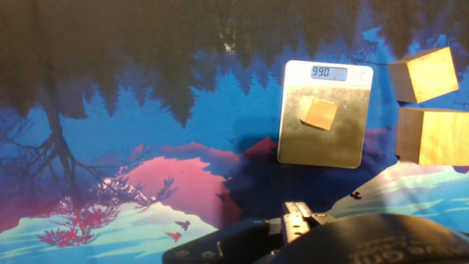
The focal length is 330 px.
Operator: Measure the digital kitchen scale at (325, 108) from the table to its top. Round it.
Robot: Roughly 5 cm
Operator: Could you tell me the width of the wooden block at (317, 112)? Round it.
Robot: Roughly 3 cm
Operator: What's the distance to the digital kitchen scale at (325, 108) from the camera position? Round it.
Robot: Roughly 37 cm
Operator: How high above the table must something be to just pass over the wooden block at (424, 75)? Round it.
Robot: Roughly 5 cm
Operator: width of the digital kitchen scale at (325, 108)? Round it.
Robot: Roughly 10 cm
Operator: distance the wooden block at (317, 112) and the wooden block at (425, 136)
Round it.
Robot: Roughly 12 cm
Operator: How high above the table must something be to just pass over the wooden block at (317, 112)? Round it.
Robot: Roughly 5 cm
